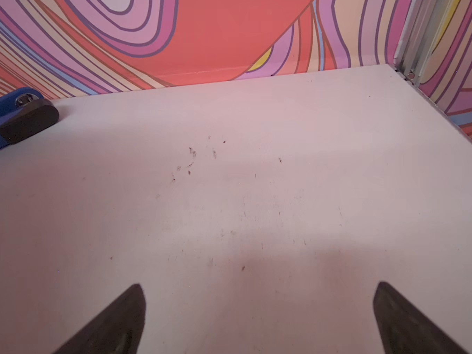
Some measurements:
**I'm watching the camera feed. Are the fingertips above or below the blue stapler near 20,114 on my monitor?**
In the photo, the fingertips are below the blue stapler near 20,114.

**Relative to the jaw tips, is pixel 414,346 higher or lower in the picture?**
Pixel 414,346 is lower in the picture.

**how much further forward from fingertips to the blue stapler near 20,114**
That'd be 23.3 cm.

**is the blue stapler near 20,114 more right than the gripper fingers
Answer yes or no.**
no

